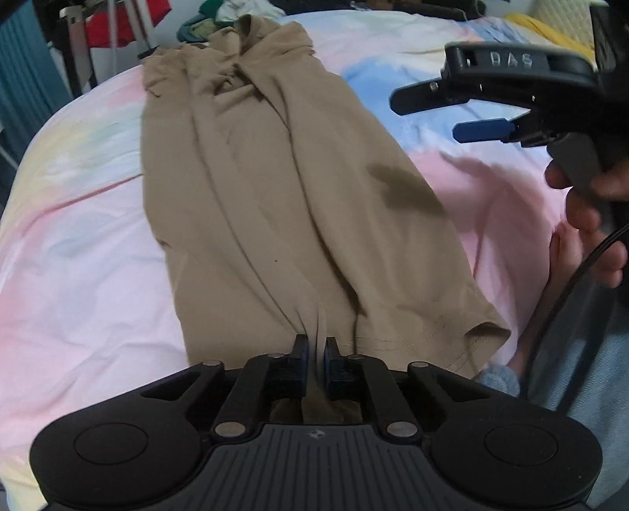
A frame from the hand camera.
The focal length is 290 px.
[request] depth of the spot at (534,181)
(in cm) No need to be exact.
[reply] Maybe 24 centimeters.
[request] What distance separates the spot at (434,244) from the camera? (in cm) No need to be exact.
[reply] Estimated at 19 centimeters.
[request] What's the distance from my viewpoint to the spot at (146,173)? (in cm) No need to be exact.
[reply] The spot at (146,173) sits about 24 centimeters away.
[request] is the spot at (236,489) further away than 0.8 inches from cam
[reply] Yes
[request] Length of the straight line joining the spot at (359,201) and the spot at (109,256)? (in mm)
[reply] Somewhere around 202 millimeters.
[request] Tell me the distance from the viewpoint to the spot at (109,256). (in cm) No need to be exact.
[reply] Depth: 19 centimeters.
